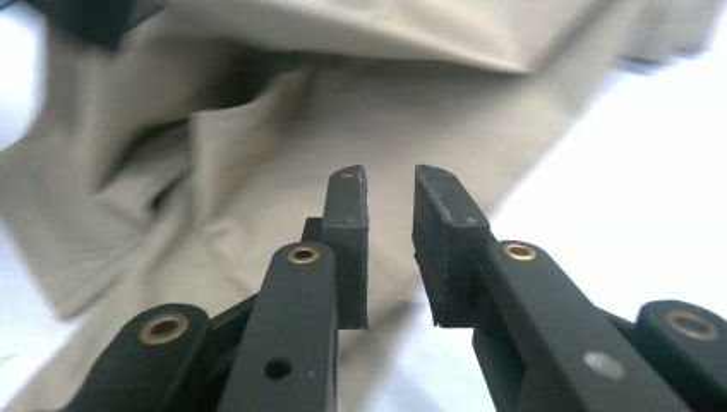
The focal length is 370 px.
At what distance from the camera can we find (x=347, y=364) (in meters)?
0.128

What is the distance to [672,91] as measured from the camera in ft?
0.565

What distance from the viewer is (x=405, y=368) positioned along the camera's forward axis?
0.126m

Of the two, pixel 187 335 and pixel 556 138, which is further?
pixel 556 138

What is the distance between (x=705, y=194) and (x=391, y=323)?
5.29 inches

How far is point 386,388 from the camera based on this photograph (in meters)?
0.123

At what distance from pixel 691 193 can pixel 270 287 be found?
0.560 ft

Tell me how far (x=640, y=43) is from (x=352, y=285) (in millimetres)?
206

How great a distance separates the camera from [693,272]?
0.133 metres

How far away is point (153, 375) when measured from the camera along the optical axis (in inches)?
1.88

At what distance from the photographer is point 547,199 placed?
0.497 feet

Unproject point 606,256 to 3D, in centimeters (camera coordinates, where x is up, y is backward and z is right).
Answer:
(-1.9, -13.8, 9.1)

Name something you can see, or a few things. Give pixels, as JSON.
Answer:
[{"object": "trousers", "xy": [283, 129]}]

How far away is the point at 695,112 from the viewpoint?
6.52 inches

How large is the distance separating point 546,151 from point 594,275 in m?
0.057

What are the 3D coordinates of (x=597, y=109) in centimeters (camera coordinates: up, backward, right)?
(4.5, -17.2, 10.9)

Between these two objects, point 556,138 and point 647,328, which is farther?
point 556,138

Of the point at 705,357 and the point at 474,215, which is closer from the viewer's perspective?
the point at 705,357
